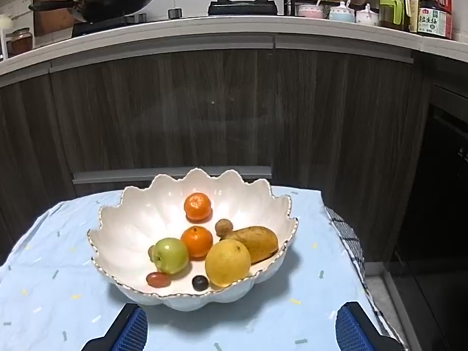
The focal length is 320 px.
Suppose another picture is butted against this photo's right edge. Is the white scalloped bowl located at x=149, y=215 nearer that shared border than the opposite edge?

No.

Which direction, left or right, would you tug the white scalloped bowl located at x=149, y=215 to get it nearer the middle of the image?

Right.

